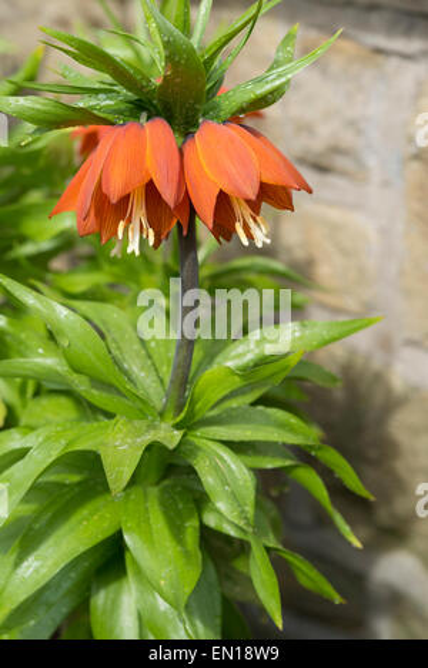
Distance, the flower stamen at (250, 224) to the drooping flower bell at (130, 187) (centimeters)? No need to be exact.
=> 7
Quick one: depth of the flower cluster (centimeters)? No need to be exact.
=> 55
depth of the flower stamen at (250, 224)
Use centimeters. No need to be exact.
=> 58
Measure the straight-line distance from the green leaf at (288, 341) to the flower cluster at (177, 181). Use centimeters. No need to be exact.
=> 18
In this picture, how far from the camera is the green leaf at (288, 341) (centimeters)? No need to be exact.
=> 70
